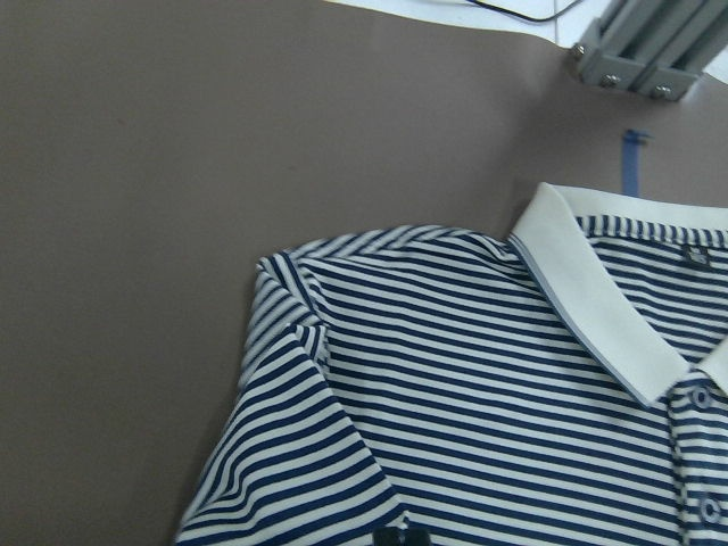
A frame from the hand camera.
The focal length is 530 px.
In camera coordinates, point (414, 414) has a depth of 9 in.
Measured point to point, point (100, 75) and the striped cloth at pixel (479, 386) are 10 in apart.
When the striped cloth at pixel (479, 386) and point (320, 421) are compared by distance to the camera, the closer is point (320, 421).
